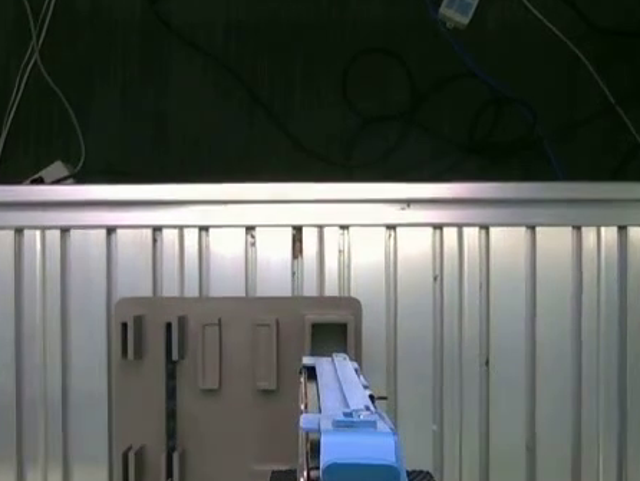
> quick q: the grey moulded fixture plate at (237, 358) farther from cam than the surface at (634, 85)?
No.
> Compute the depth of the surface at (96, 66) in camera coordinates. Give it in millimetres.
1337
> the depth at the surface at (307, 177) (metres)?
1.325
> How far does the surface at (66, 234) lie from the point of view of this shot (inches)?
19.1
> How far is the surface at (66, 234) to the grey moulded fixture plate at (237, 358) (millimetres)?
182
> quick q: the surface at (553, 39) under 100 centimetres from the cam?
No.
